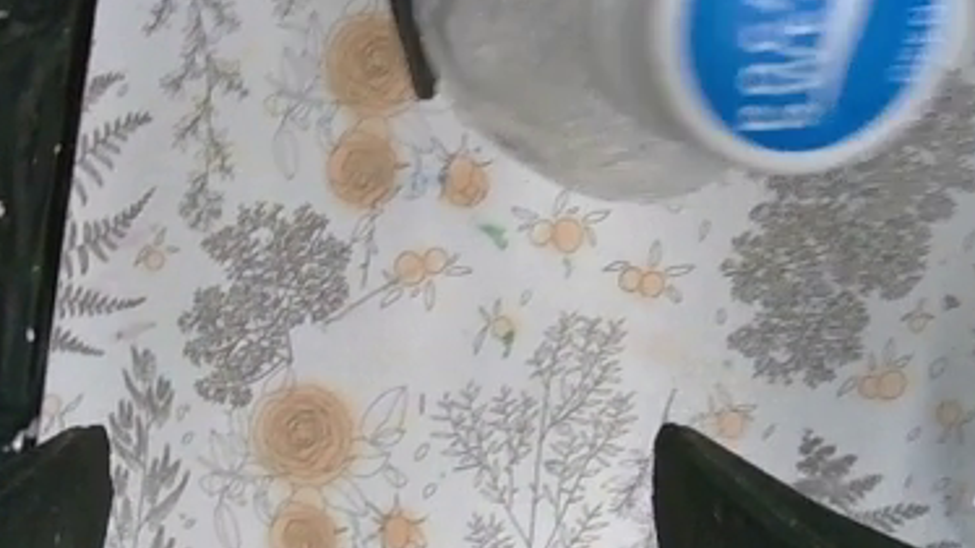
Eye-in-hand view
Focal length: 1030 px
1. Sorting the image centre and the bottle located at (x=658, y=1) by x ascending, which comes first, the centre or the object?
The centre
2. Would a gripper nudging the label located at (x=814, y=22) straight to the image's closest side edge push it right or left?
Right
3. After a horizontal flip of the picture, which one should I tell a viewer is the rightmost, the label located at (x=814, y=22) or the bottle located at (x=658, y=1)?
The bottle
